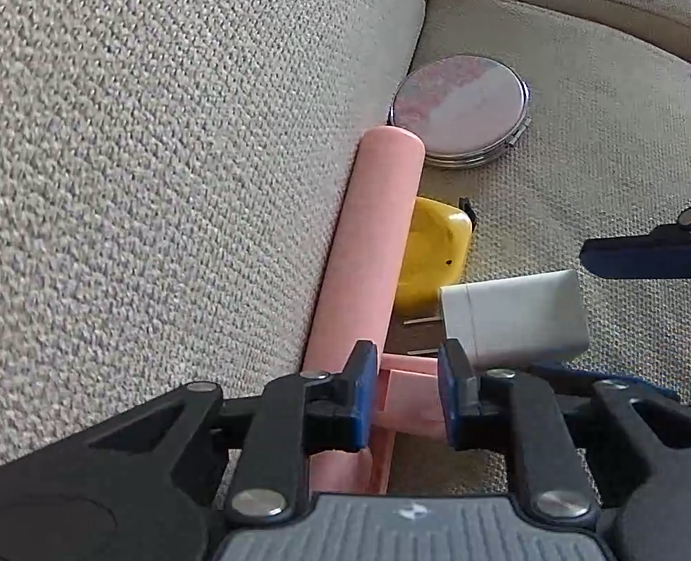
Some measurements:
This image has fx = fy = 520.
<question>Find the distance between the surface at (615, 436) and the camera. (Unit: cm) Use a full sentence.</question>
<answer>The surface at (615, 436) lies at roughly 7.4 centimeters from the camera.</answer>
<question>Tell me how far into the scene the surface at (385, 84) sits, measured from the camera. (Unit: cm) Use a full sentence.</question>
<answer>Judging by eye, the surface at (385, 84) is 22.7 centimeters from the camera.</answer>
<question>Of the two, the surface at (398, 68) and the surface at (121, 219), which one is farther back? Use a full sentence.</question>
<answer>Out of the surface at (398, 68) and the surface at (121, 219), the one further from the camera is the surface at (398, 68).</answer>
<question>how far away is the surface at (14, 485) from the camera in this shot
(Unit: cm) Use a full sentence.</question>
<answer>The distance between the lens and the surface at (14, 485) is 6.1 centimeters.</answer>
<question>Which one is less deep in the scene, the surface at (161, 177) or the surface at (337, 9)? Use a full sentence.</question>
<answer>Comparing the surface at (161, 177) and the surface at (337, 9), the smaller distance from the camera belongs to the surface at (161, 177).</answer>
